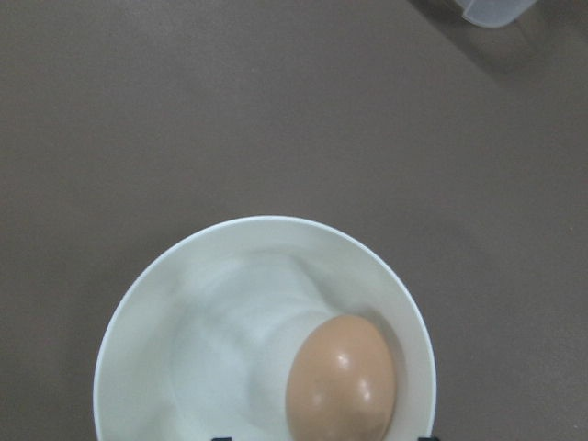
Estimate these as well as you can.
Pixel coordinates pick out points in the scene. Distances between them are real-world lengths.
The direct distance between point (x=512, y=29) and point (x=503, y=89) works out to 3.4 cm.
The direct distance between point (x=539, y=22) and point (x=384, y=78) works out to 9.4 cm.
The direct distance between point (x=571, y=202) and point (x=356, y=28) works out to 14.1 cm.
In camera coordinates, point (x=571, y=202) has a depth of 21.8 cm.
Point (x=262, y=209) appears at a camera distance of 20.2 cm.
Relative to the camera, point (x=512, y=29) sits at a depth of 22.5 cm.
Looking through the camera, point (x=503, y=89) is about 22.1 cm away.
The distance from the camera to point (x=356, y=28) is 21.7 cm.
